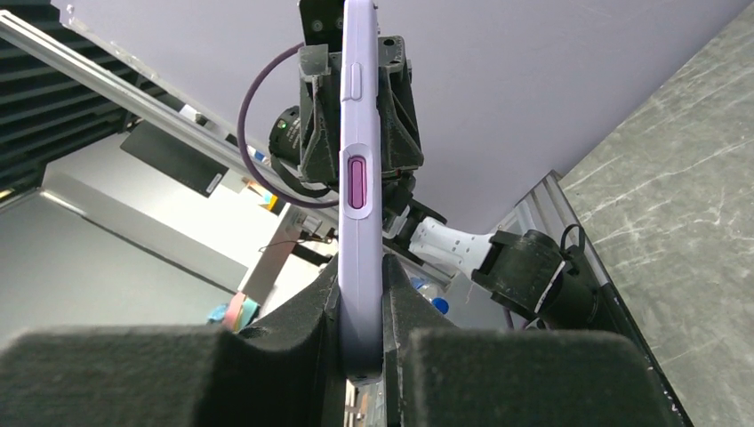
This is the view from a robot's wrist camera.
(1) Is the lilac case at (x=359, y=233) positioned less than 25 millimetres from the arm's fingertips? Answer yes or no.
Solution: no
